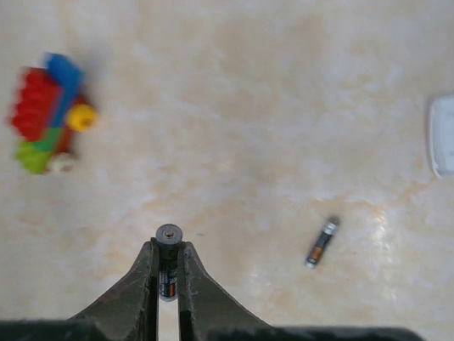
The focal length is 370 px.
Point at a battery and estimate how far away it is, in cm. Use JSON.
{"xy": [332, 225], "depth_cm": 27.4}
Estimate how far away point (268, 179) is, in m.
0.300
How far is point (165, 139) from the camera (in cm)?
34.8
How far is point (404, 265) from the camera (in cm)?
25.7
